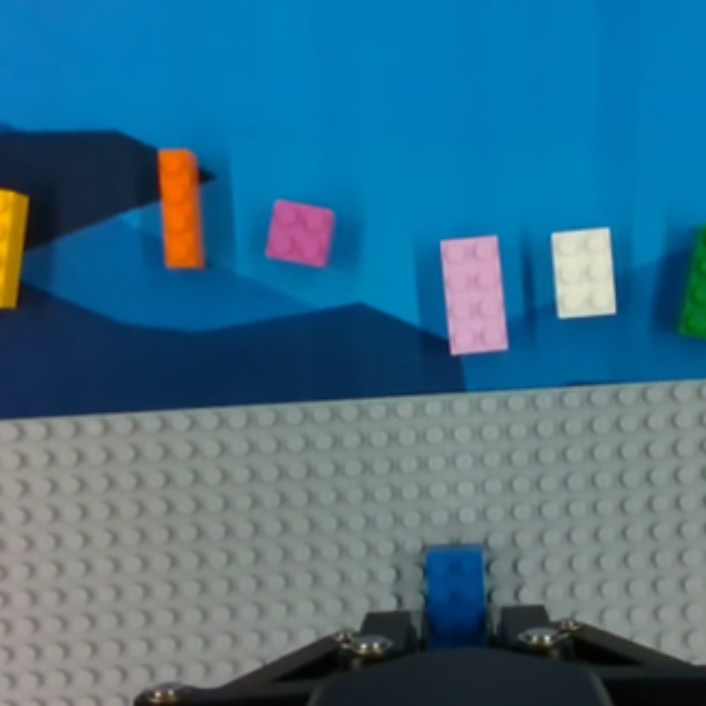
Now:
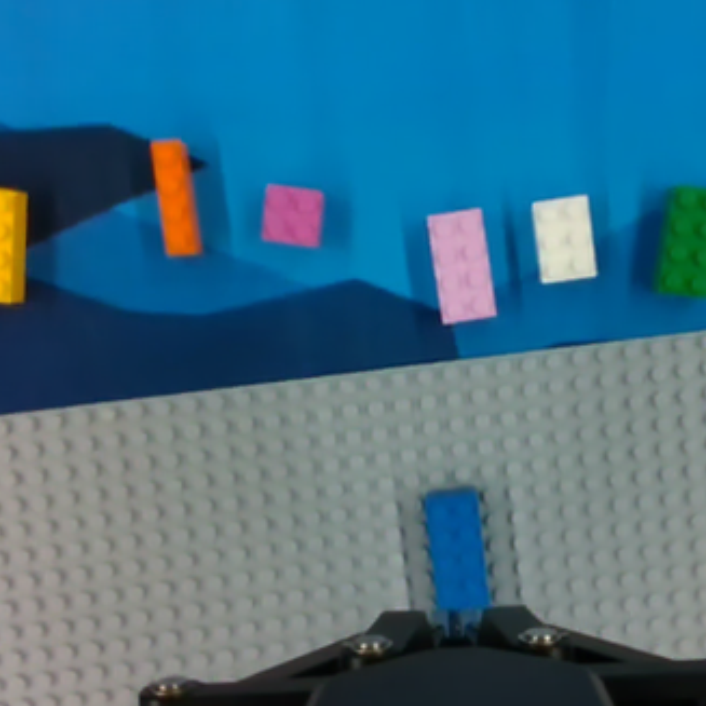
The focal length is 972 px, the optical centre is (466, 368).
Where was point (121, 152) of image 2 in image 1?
[128, 159]
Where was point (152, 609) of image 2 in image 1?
[125, 640]
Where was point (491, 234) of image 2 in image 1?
[506, 263]
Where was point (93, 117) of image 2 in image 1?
[104, 121]
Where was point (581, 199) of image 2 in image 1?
[603, 232]
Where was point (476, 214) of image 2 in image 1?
[491, 242]
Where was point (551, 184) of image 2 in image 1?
[570, 216]
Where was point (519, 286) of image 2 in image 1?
[533, 319]
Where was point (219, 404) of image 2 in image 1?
[213, 424]
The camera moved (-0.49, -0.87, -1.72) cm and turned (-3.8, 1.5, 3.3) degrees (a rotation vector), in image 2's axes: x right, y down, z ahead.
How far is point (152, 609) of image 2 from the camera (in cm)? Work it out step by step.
Same point in image 1: (125, 640)
Lens distortion: small
Corrected for the turn = (125, 640) rotated by (3.8, -1.5, -3.3) degrees = (117, 593)
Disparity in x = 117 - 152 = -35 px
Pixels from centre = 117 - 466 = -349 px
Depth = (focal length * move right - pixels from centre * move ahead) / disparity = (972 * (-0.49) - (-349) * (-1.72)) / (-35) = (-476.28 - 600.28) / (-35) = -1076.56 / (-35) = 30.8 cm
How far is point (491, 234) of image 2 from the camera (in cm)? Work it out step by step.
Same point in image 1: (506, 263)
Lens distortion: small
Corrected for the turn = (506, 263) rotated by (3.8, -1.5, -3.3) degrees = (473, 196)
Disparity in y = 196 - 234 = -38 px
Pixels from centre = 196 - 368 = -172 px
Depth = (focal length * move down - pixels from centre * move ahead) / disparity = (972 * (-0.87) - (-172) * (-1.72)) / (-38) = (-845.64 - 295.84) / (-38) = -1141.48 / (-38) = 30.0 cm
